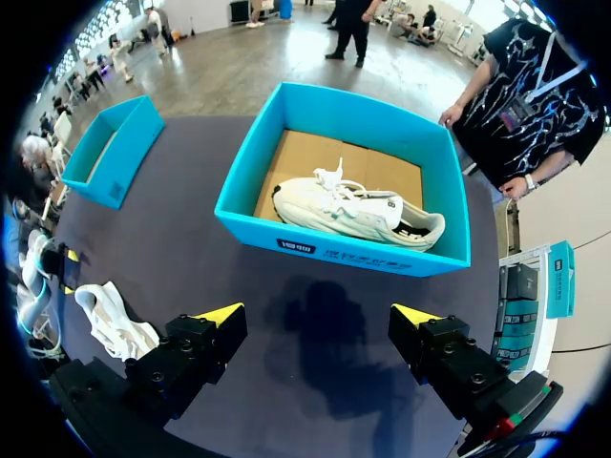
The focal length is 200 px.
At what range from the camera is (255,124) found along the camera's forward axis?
27.0 centimetres

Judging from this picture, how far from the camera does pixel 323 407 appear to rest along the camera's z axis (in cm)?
27.9

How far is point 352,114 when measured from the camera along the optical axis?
360 mm

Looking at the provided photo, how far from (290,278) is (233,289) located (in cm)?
10.8

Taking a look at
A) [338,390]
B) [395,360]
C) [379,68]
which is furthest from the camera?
[379,68]

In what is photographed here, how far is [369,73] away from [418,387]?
2872 mm

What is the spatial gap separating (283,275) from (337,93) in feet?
1.185

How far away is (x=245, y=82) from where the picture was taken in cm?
159.9

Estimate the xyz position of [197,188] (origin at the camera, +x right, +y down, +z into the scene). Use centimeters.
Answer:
(-26.8, -10.2, 37.7)

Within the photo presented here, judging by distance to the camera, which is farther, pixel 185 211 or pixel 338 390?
pixel 185 211

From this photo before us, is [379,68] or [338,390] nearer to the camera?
[338,390]

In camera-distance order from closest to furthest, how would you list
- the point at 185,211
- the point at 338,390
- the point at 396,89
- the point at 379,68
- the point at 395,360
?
the point at 338,390 < the point at 395,360 < the point at 185,211 < the point at 396,89 < the point at 379,68

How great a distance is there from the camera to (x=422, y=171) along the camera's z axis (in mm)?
438

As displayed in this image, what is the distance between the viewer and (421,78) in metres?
2.084

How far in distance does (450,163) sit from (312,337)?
423 mm

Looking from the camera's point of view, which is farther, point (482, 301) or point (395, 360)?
point (482, 301)

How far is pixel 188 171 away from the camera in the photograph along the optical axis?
387 millimetres

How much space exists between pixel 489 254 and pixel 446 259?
34.1cm

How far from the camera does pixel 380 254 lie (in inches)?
9.99

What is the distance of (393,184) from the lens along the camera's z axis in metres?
0.423

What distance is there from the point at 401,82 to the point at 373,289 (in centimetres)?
280.3

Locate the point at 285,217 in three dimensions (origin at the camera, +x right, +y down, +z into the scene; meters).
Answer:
(-0.054, -0.029, 0.327)

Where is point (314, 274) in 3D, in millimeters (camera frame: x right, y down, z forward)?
(-8, 71, 354)
